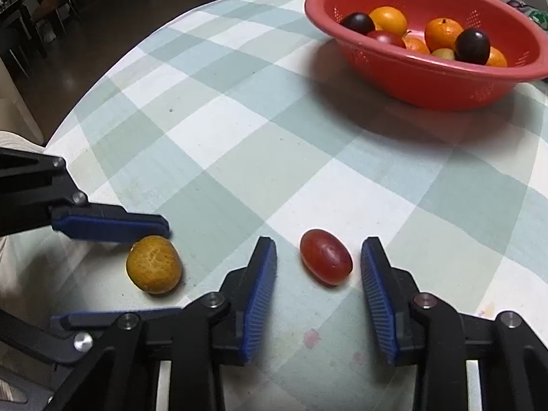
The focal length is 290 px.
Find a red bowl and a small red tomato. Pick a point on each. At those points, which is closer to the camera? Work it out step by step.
Red bowl: at (429, 81), depth ≈ 15.3 cm
Small red tomato: at (325, 256), depth ≈ 11.6 cm
Compare the depths: 11.6 < 15.3
Answer: small red tomato
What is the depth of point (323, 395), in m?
0.091
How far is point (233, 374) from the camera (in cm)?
9.7
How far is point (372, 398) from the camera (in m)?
0.089
